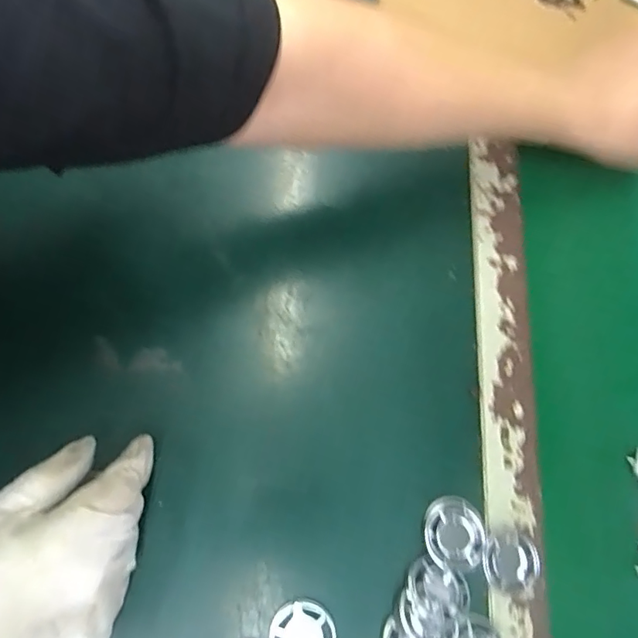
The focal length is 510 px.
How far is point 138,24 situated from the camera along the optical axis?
22.6 cm

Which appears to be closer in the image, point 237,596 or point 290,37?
point 290,37

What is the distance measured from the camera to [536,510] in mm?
348

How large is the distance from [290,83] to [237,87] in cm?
2.9

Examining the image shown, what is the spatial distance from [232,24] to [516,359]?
0.960 feet

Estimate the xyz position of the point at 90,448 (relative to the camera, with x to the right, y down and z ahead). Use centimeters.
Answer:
(-13.6, 7.7, 29.6)

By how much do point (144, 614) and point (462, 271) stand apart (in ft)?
1.074

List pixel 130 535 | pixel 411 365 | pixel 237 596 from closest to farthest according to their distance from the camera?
pixel 130 535
pixel 237 596
pixel 411 365

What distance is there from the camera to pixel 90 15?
0.704 feet

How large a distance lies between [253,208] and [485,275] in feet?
0.633

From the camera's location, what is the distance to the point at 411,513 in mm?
339

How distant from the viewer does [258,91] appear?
0.277m

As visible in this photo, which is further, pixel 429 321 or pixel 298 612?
pixel 429 321

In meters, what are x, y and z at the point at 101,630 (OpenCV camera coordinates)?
(-0.116, 0.167, 0.261)

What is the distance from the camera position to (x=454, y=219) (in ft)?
1.390

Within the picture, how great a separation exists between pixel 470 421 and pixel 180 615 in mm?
232

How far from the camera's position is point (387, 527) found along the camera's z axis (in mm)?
337

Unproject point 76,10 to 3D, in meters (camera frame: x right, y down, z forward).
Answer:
(-0.099, -0.125, 0.212)

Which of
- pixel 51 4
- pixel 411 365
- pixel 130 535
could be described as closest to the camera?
pixel 51 4

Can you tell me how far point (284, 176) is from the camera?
16.35 inches

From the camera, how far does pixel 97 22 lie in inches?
8.56

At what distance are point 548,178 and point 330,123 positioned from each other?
23.6cm

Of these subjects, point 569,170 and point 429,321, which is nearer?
point 429,321
